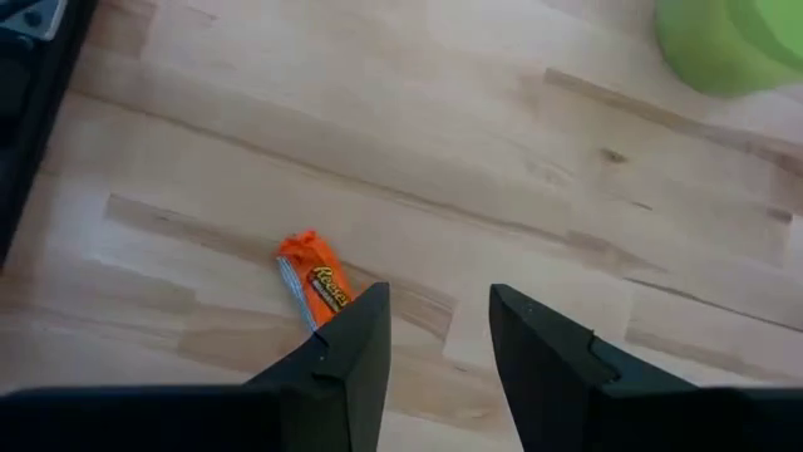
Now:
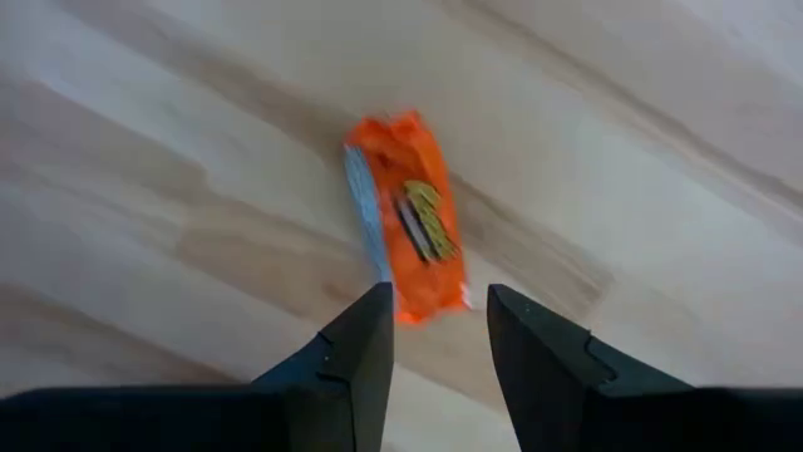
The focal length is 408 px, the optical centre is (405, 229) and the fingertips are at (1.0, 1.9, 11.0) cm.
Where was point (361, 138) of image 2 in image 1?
[284, 250]
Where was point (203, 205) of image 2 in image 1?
[193, 313]
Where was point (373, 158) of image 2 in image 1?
[292, 259]
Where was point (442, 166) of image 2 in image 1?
[332, 255]
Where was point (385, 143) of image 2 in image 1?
[298, 249]
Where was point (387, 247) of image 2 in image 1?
[310, 309]
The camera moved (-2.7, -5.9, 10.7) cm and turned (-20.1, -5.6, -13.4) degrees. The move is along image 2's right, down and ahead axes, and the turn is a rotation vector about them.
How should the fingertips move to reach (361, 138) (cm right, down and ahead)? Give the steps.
Match in image 1: (284, 250)
Lens distortion: small
Without the rotation = (284, 250) rotated by (20.1, 5.6, 13.4) degrees = (336, 80)
Disparity in y = 80 - 138 = -58 px
Pixels from centre = 80 - 229 = -149 px
Depth = (focal length × move down - pixels from centre × move ahead) / disparity = (408 × (-5.9) - (-149) × 10.7) / (-58) = (-2407.2 - (-1594.3)) / (-58) = -812.9 / (-58) = 14.0 cm
Right of the camera = (x - centre x) × depth / focal length = (361 - 405) × 14.0 / 408 = -1.5 cm
Down from the camera = (y - centre y) × depth / focal length = (138 - 229) × 14.0 / 408 = -3.1 cm
Offset = (right, down, depth) - fingertips = (-1.5, -3.1, 14.0) - (1.0, 1.9, 11.0) = (-2.5, -5.0, 3.0) cm
If I closed now, would that point be between the fingertips? no
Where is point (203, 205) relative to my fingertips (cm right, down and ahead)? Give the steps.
Match in image 1: (193, 313)
Lens distortion: small
Without the rotation = (193, 313) rotated by (20.1, 5.6, 13.4) degrees = (243, 124)
Disparity in y = 124 - 205 = -81 px
Pixels from centre = 124 - 229 = -105 px
Depth = (focal length × move down - pixels from centre × move ahead) / disparity = (408 × (-5.9) - (-105) × 10.7) / (-81) = (-2407.2 - (-1123.5)) / (-81) = -1283.7 / (-81) = 15.8 cm
Right of the camera = (x - centre x) × depth / focal length = (203 - 405) × 15.8 / 408 = -7.8 cm
Down from the camera = (y - centre y) × depth / focal length = (205 - 229) × 15.8 / 408 = -0.9 cm
Offset = (right, down, depth) - fingertips = (-7.8, -0.9, 15.8) - (1.0, 1.9, 11.0) = (-8.8, -2.8, 4.8) cm
If I closed now, would that point be between the fingertips? no
